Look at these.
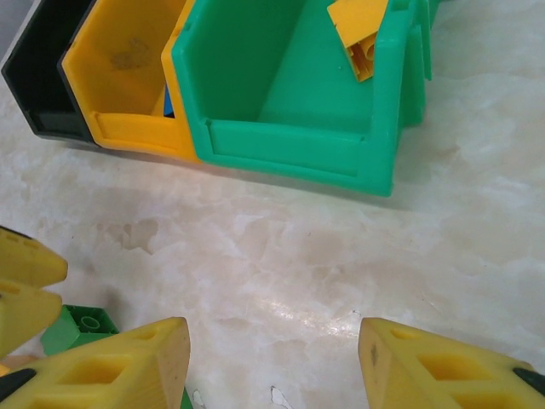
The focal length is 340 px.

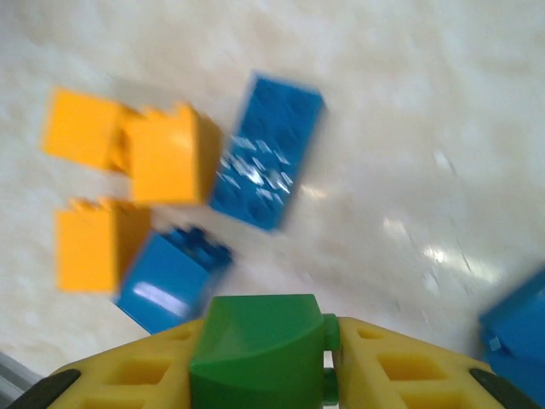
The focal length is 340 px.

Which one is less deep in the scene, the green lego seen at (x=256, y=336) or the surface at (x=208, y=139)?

the green lego seen at (x=256, y=336)

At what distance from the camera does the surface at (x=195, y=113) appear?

14.4 centimeters

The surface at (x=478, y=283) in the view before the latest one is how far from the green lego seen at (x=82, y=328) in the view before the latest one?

23.8 centimeters

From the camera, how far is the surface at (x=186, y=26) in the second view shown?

17.5 centimeters

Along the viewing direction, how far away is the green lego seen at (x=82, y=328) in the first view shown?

22.4 centimeters

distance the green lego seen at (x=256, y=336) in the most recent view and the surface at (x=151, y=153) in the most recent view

9.8 centimeters

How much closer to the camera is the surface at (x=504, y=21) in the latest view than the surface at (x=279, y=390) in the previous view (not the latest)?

3.0 centimeters

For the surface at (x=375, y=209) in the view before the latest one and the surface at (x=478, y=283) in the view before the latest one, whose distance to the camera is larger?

the surface at (x=375, y=209) in the view before the latest one

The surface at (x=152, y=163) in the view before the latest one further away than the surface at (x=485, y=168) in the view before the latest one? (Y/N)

Y

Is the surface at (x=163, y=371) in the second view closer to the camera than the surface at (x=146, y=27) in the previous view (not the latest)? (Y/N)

Y

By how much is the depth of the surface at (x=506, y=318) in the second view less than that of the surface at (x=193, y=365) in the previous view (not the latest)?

7.2 centimeters

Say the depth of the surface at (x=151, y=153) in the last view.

14.4 centimeters

